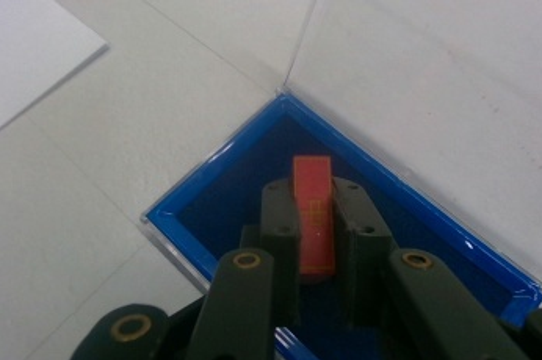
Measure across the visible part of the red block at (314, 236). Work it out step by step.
Physical size: about 3.7 cm
Edges: (311, 156), (316, 280)
Size in the image = sqrt((316 - 311)^2 + (280 - 156)^2) = 124 px
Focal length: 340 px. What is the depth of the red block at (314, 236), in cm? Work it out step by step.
Distance from the camera = focal length * physical size / size in the image = 340 * 3.7 / 124 = 10.1 cm
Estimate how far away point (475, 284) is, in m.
0.128
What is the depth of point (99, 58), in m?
0.183
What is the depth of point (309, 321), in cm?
12.2
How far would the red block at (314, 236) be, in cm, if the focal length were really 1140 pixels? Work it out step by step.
Distance from the camera = focal length * physical size / size in the image = 1140 * 3.7 / 124 = 34.0 cm
